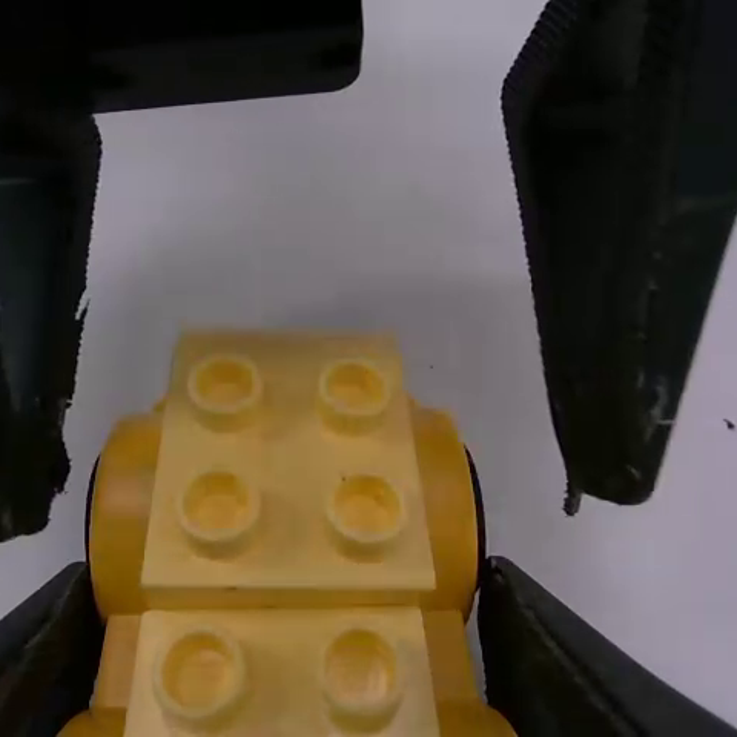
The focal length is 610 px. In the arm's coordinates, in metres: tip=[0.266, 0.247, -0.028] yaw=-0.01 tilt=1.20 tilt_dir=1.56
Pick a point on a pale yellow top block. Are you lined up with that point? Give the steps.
Pale yellow top block: at (260, 438)
Spot straight below the gripper: (291, 596)
Gap right in the image ≈ -0.004 m
Gap up in the image ≈ 0.008 m
Image right, in the arm's axes = (cos(yaw), sin(yaw)) = (cos(-0.01), sin(-0.01)) = (1.000, -0.010)
Image up, in the arm's axes = (-sin(yaw), cos(yaw)) = (0.010, 1.000)
Move = gap right · image right + gap up · image up = -0.004 · (1.000, -0.010) + 0.008 · (0.010, 1.000) = (-0.004, 0.008) m
New position = tip + move = (0.266, 0.247) + (-0.004, 0.008) = (0.262, 0.255) m
Distance to move = √((-0.004)² + 0.008²) = 0.009 m
Lined up (within 0.02 m)? 0.009 < 0.02, so yes
